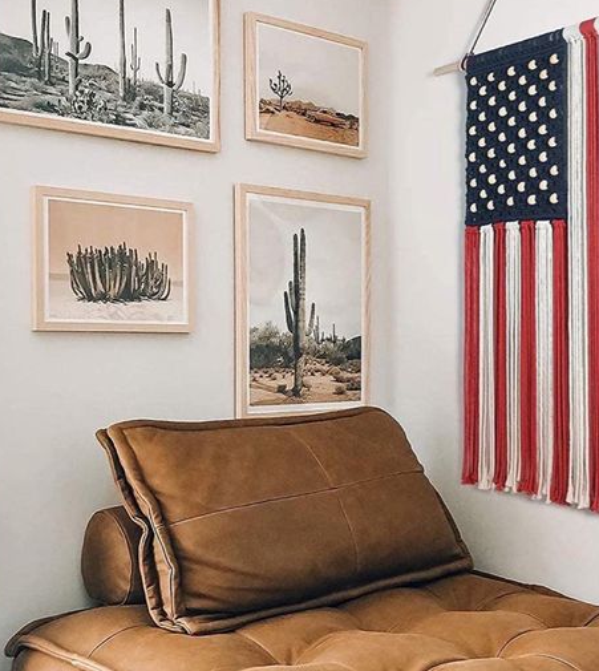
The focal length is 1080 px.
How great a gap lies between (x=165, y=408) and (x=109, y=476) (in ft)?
0.67

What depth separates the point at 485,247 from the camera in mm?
2654

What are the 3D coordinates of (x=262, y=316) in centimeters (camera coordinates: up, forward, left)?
(5, 267, 9)

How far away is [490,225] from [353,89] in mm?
547

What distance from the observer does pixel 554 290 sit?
2.49 metres

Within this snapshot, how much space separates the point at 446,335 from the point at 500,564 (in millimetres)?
605

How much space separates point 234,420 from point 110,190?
57 cm

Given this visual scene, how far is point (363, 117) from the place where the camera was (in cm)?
289

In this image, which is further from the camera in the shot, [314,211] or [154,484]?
[314,211]

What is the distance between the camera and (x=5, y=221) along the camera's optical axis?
227 cm

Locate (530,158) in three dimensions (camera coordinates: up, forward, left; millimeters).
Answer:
(416, 2537, -545)

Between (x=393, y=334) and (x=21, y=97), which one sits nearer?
(x=21, y=97)

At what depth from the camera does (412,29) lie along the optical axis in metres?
2.90

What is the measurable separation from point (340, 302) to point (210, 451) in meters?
0.73

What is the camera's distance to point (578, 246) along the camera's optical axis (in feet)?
7.99

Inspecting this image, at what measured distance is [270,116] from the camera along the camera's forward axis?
8.83 feet

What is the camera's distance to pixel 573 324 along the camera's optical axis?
96.3 inches

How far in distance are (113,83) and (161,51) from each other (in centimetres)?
15

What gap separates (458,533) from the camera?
2.58m

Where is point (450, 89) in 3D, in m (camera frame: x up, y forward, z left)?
(0.63, 2.80, -0.39)

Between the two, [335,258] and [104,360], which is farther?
[335,258]
